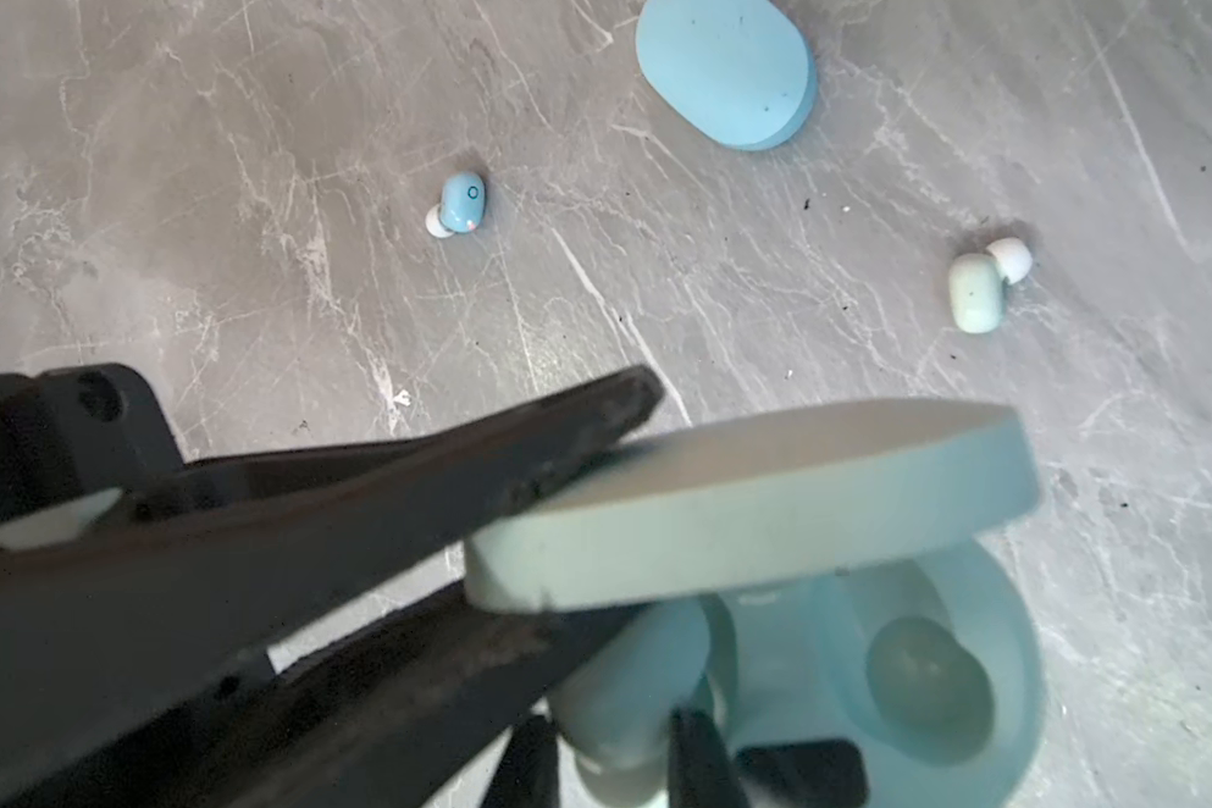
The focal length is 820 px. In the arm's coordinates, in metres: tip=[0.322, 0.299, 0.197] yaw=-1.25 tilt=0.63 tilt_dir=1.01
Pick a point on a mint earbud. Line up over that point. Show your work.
Mint earbud: pixel (629, 690)
Spot straight below the gripper: (604, 751)
Error right in the picture ≈ 0.003 m
Error up in the picture ≈ 0.007 m
Picture right, in the arm's axes = (cos(yaw), sin(yaw)) = (cos(-1.25), sin(-1.25)) = (0.315, -0.949)
Picture up, in the arm's axes = (-sin(yaw), cos(yaw)) = (0.949, 0.315)
Move = error right * picture right + error up * picture up = 0.003 * (0.315, -0.949) + 0.007 * (0.949, 0.315) = (0.008, -0.001) m
Target = tip + move = (0.322, 0.299) + (0.008, -0.001) = (0.330, 0.298) m
Distance to move = sqrt(0.008^2 + (-0.001)^2) = 0.008 m
Lined up before moving (within 0.02 m)? 0.008 < 0.02, so yes
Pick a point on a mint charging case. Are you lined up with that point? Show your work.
Mint charging case: pixel (928, 718)
Spot straight below the gripper: (604, 751)
Error right in the picture ≈ 0.033 m
Error up in the picture ≈ 0.002 m
Picture right, in the arm's axes = (cos(yaw), sin(yaw)) = (cos(-1.25), sin(-1.25)) = (0.315, -0.949)
Picture up, in the arm's axes = (-sin(yaw), cos(yaw)) = (0.949, 0.315)
Move = error right * picture right + error up * picture up = 0.033 * (0.315, -0.949) + 0.002 * (0.949, 0.315) = (0.012, -0.031) m
Target = tip + move = (0.322, 0.299) + (0.012, -0.031) = (0.334, 0.268) m
Distance to move = sqrt(0.012^2 + (-0.031)^2) = 0.033 m
Lined up (within 0.02 m)? 0.033 >= 0.02, so no
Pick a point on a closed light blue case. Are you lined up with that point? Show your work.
Closed light blue case: pixel (723, 59)
Spot straight below the gripper: (604, 751)
Error right in the picture ≈ -0.030 m (as if seen from straight overhead; perspective puts the point's pixel right of the landing spot)
Error up in the picture ≈ 0.114 m
Picture right, in the arm's axes = (cos(yaw), sin(yaw)) = (cos(-1.25), sin(-1.25)) = (0.315, -0.949)
Picture up, in the arm's axes = (-sin(yaw), cos(yaw)) = (0.949, 0.315)
Move = error right * picture right + error up * picture up = -0.030 * (0.315, -0.949) + 0.114 * (0.949, 0.315) = (0.099, 0.064) m
Target = tip + move = (0.322, 0.299) + (0.099, 0.064) = (0.421, 0.363) m
Distance to move = sqrt(0.099^2 + 0.064^2) = 0.118 m
Lined up (within 0.02 m)? 0.118 >= 0.02, so no
